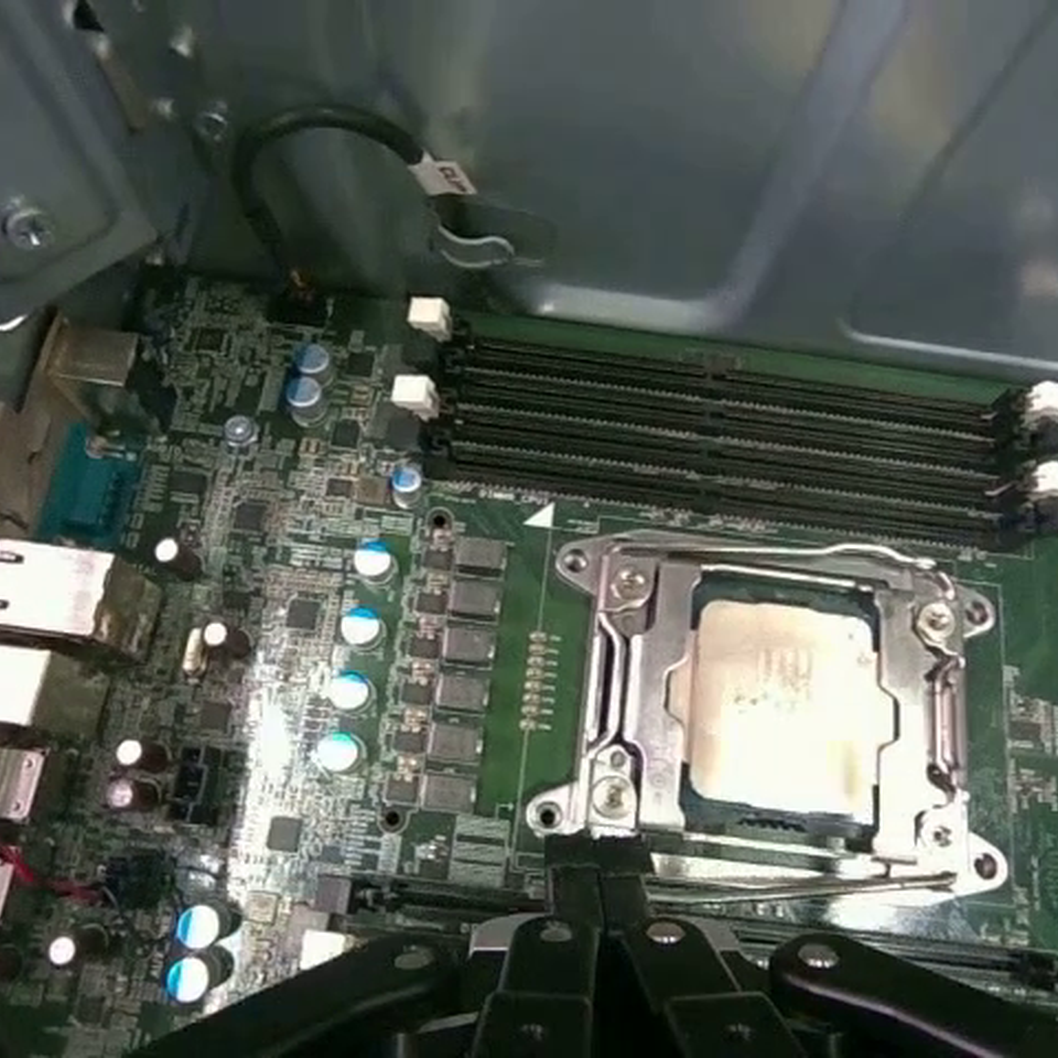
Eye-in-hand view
The cpu: how wide?
A: 97 mm B: 13 mm C: 49 mm D: 25 mm
C

From this vantage point, how far off is the motherboard?
A: 297 mm B: 441 mm C: 200 mm
C

depth of the cpu
A: 188 mm B: 1600 mm C: 384 mm D: 784 mm
A

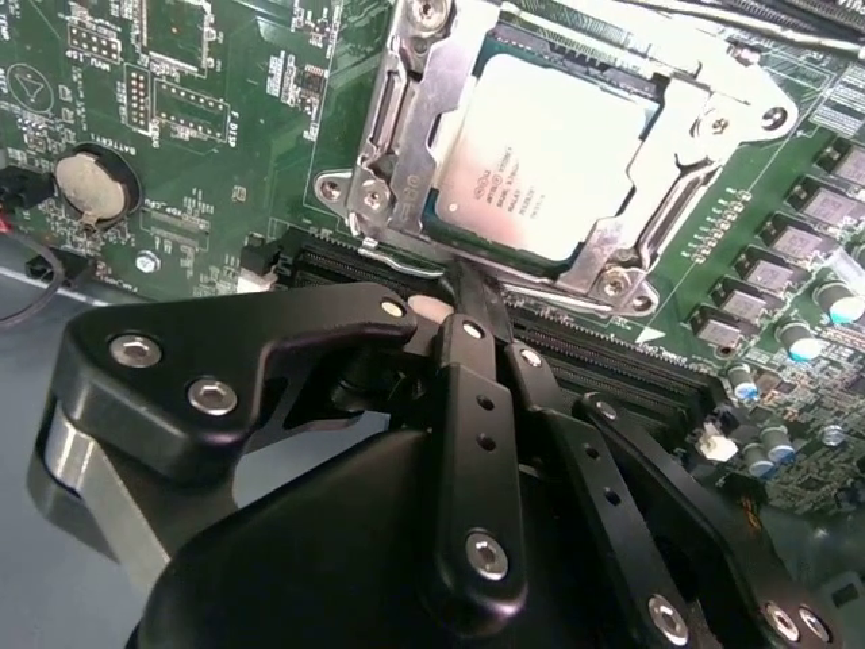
From this vantage point, how far off is the round coin battery?
A: 153 mm B: 101 mm
A

depth of the socket
A: 130 mm B: 34 mm C: 54 mm D: 83 mm
A

